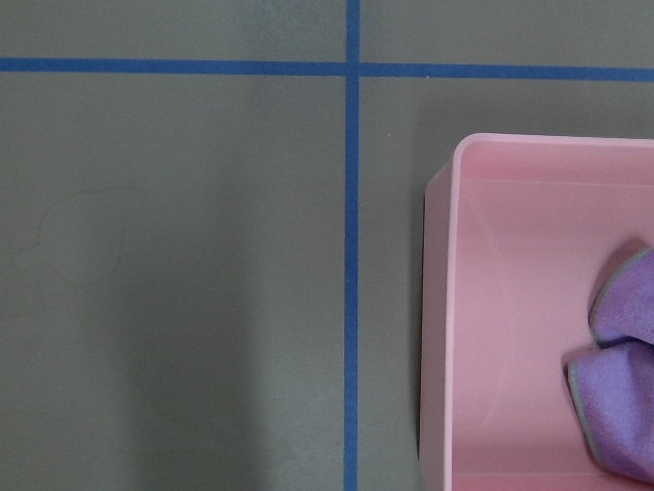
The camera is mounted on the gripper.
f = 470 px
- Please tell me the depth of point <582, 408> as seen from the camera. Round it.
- 34 centimetres
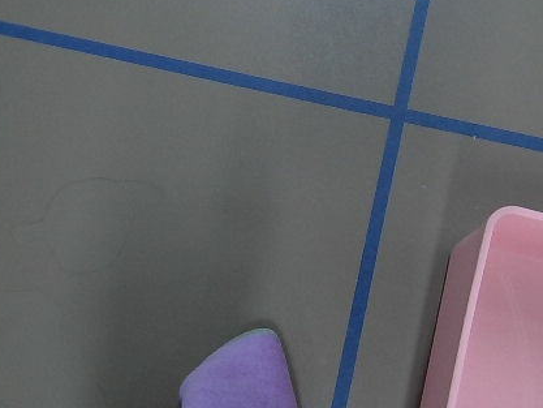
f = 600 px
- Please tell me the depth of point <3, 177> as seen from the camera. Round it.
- 43 centimetres
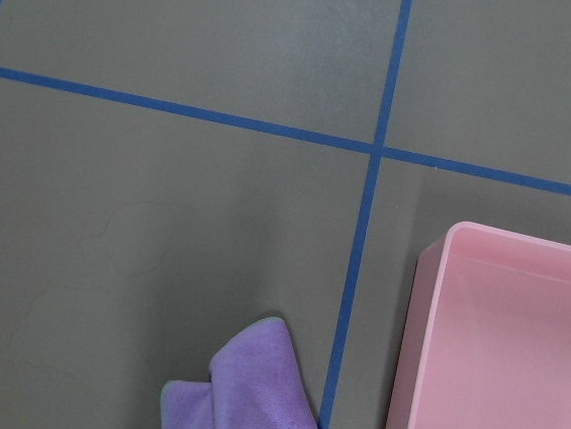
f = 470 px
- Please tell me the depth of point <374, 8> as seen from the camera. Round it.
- 46 centimetres
